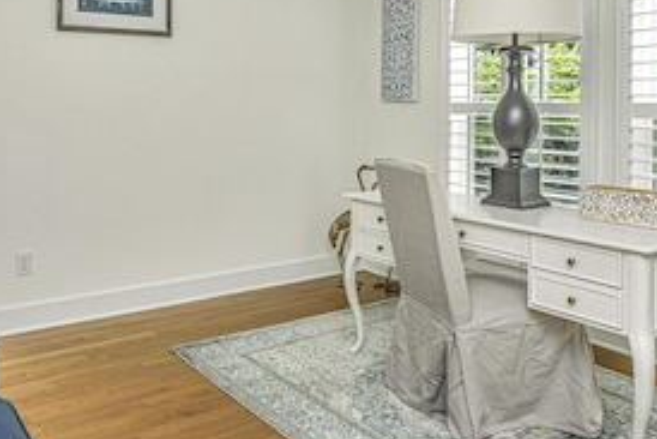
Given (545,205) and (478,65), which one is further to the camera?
(478,65)

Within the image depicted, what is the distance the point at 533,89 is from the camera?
11.5 ft

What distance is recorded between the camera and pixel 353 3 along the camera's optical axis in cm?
446

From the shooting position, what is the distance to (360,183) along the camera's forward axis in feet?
14.1

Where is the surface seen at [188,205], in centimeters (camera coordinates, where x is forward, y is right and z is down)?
(388, -83, -10)

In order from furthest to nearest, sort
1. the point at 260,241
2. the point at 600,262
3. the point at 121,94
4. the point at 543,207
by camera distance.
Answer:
the point at 260,241, the point at 121,94, the point at 543,207, the point at 600,262

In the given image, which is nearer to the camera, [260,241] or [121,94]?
[121,94]

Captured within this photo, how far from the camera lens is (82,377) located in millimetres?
2851

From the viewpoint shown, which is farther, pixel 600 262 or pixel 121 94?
pixel 121 94

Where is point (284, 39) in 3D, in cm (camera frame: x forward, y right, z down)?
(416, -29, -114)

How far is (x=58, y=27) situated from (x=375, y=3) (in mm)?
2105

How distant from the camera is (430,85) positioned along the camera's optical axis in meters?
4.09

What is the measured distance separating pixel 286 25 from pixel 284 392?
7.67 ft

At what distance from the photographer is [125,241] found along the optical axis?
12.0ft

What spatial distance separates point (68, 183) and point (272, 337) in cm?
131

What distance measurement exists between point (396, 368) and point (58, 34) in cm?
228

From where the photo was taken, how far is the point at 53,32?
325 cm

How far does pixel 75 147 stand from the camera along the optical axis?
11.2ft

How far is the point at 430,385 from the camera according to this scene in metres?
2.60

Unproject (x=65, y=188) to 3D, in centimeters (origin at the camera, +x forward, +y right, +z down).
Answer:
(342, -138, -17)

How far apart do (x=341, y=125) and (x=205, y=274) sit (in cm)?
136

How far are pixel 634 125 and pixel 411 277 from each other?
1.30 meters

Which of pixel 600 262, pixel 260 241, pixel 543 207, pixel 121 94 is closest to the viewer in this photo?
pixel 600 262
